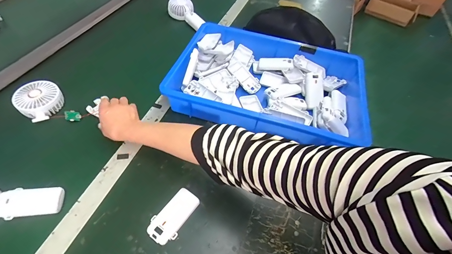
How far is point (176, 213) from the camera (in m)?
0.385
